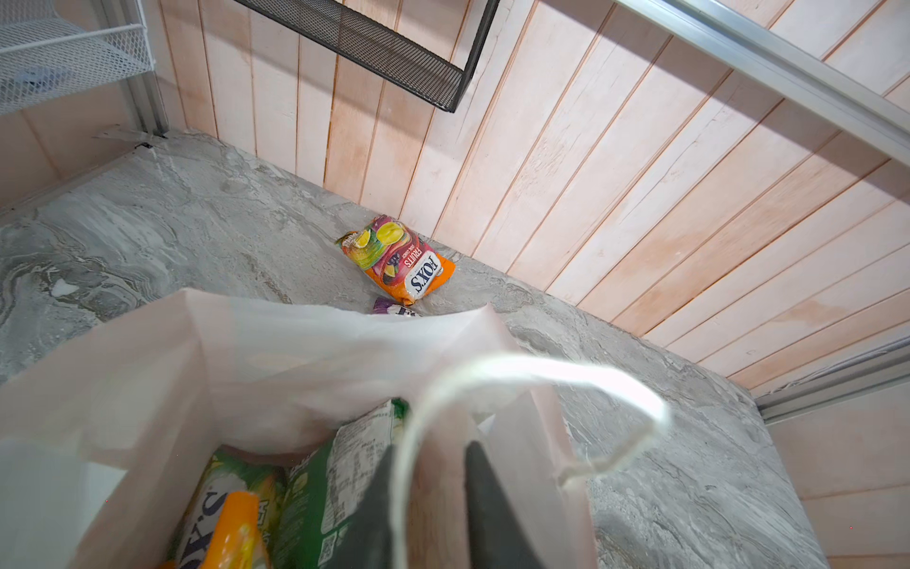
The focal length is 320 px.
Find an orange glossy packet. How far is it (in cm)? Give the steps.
Position in the image: (386, 250)
Endpoints: (362, 229), (434, 289)
Size in the image = √((434 - 362)² + (289 - 229)²) = 94 px
True size ≈ 12.9 cm
Distance = focal length × true size / size in the image = 320 × 12.9 / 94 = 43.9 cm
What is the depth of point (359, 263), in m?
0.434
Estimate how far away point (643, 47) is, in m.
0.342
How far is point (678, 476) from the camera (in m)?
0.439
